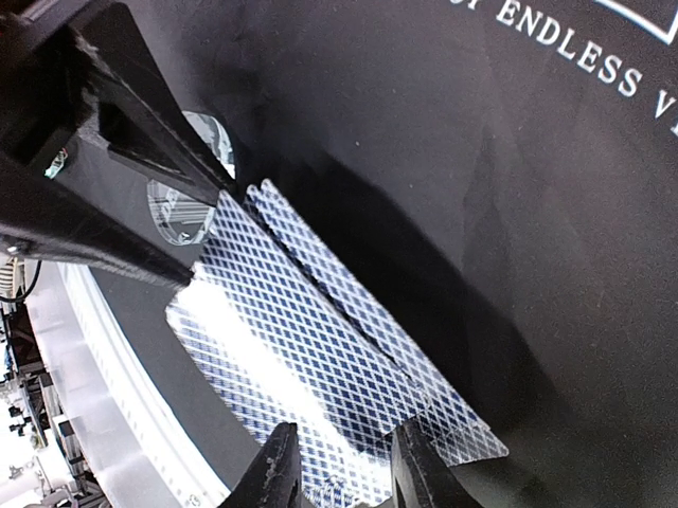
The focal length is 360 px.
depth from camera for the spot at pixel (212, 246)
116 mm
When you look at this photo, can you tell me which of the two, the spot at pixel (296, 93) or the spot at pixel (614, 79), is positioned farther away from the camera that took it?
the spot at pixel (296, 93)
How far is the spot at pixel (212, 373) from where the picture was taken?
117 mm
dist the spot at pixel (191, 176) to the spot at pixel (232, 118)?
37 mm
Find the distance between the spot at pixel (296, 93) and the spot at pixel (212, 373).
101 mm
Not the pixel distance, the real one: how far is the spot at pixel (614, 79) from the spot at pixel (278, 79)?
105 mm
How far does the camera sit from the spot at pixel (278, 79)?
117 mm
